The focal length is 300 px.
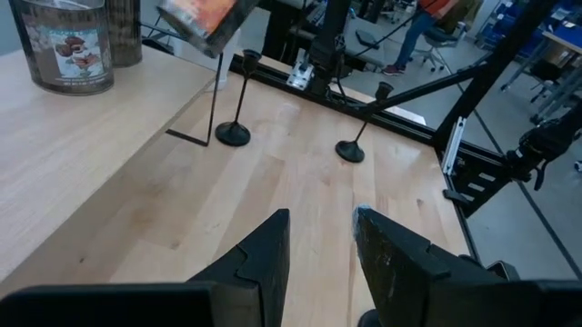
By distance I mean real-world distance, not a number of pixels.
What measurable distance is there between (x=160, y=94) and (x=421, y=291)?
37.2 centimetres

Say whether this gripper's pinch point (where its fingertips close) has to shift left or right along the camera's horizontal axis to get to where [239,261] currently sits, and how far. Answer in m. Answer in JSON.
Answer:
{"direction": "left", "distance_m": 0.022}

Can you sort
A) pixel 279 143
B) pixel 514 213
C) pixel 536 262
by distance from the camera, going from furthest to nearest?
pixel 514 213, pixel 536 262, pixel 279 143

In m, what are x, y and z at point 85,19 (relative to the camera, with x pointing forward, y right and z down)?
(0.274, -0.195, -0.138)

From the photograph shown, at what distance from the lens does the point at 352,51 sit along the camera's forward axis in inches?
40.94

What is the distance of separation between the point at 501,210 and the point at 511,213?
0.299ft

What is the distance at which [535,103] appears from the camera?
4.939 meters

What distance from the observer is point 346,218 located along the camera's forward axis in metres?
0.509

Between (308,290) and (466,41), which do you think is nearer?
(308,290)

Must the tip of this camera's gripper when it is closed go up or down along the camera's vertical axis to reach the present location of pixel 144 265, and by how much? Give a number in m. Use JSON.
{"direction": "down", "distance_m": 0.098}

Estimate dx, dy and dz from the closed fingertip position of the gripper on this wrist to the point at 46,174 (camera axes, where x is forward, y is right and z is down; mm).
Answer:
(123, -207, -13)

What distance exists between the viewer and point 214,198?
0.453 m

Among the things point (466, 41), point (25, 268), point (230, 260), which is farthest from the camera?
point (466, 41)

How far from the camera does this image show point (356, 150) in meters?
0.663

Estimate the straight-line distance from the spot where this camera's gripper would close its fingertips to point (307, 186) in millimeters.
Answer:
430

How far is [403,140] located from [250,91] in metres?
0.425

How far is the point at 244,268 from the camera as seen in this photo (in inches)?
2.50

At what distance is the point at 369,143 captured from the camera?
2.383 ft

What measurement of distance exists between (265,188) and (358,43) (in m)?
0.870

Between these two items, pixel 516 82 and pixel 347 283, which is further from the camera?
pixel 516 82

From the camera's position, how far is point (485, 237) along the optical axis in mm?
2045

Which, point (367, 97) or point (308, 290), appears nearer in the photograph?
point (308, 290)

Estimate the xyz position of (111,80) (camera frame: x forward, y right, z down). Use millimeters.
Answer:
(336, -210, -100)

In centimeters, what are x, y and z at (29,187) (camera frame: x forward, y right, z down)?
(22.0, -19.9, 1.6)

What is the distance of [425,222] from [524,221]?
2.421 meters

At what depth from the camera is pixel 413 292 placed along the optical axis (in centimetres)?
6.5

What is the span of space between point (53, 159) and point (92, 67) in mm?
113
